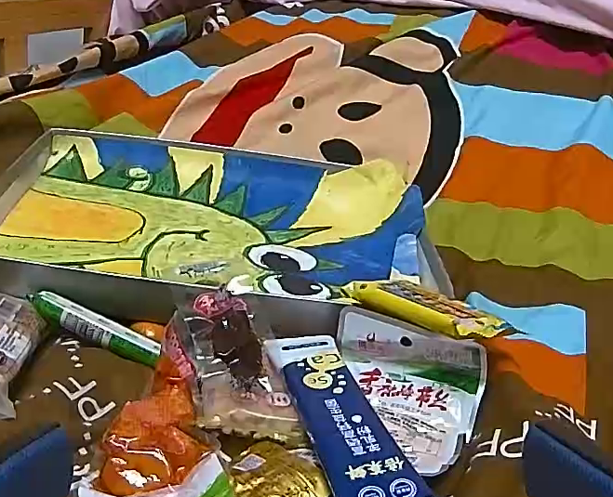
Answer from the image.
The spot at pixel (x=212, y=45) vs the spot at pixel (x=280, y=453), which is nearer the lens? The spot at pixel (x=280, y=453)
The spot at pixel (x=97, y=443) vs the spot at pixel (x=227, y=87), which is nearer the lens? The spot at pixel (x=97, y=443)
The spot at pixel (x=427, y=24) vs the spot at pixel (x=490, y=180), which is nearer the lens? The spot at pixel (x=490, y=180)
